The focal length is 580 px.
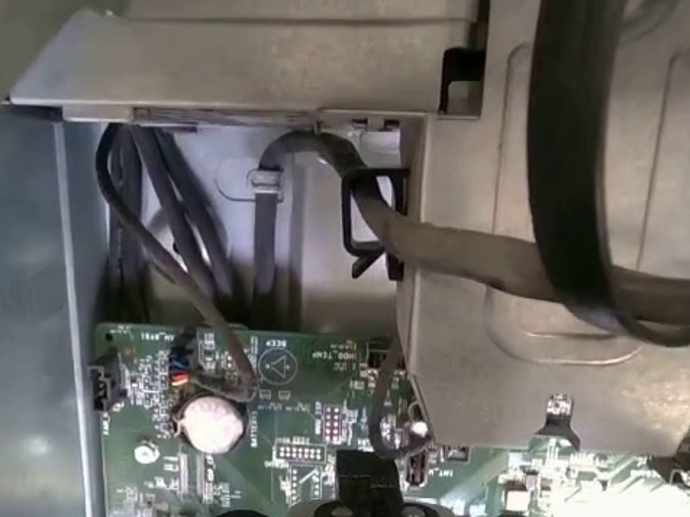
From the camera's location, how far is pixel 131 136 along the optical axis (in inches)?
7.13

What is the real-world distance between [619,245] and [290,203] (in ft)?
0.381

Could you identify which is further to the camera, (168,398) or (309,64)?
(168,398)

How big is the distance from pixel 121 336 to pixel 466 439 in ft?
0.412

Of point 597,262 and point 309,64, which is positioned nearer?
point 597,262

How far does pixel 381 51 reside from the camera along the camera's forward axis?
0.085 m

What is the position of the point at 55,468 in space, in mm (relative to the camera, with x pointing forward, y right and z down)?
(162, -86, 63)

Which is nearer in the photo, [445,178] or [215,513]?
[445,178]

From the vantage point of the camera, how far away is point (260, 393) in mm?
181

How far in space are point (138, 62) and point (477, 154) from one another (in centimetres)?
5.2

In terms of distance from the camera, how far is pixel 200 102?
3.46 inches

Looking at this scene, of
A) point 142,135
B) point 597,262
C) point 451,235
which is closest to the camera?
point 597,262

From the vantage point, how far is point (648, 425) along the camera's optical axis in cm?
9.3

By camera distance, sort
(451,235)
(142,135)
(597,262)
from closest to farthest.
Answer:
(597,262), (451,235), (142,135)

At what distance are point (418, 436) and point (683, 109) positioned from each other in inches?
4.74

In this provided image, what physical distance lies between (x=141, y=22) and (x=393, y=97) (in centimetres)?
3.9

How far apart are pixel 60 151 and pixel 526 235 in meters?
0.137

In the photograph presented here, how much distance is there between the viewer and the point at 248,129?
0.589 feet

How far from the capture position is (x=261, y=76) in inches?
3.41

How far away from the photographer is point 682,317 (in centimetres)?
6.4

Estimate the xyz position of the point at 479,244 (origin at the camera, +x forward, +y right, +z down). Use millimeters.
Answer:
(79, 18, -2)

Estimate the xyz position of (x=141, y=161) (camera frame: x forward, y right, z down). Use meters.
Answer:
(0.186, -0.066, -0.032)

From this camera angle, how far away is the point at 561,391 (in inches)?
3.64
